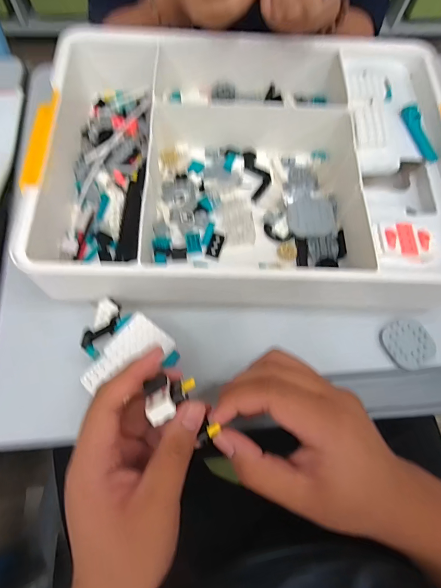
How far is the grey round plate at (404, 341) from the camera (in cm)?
35.8
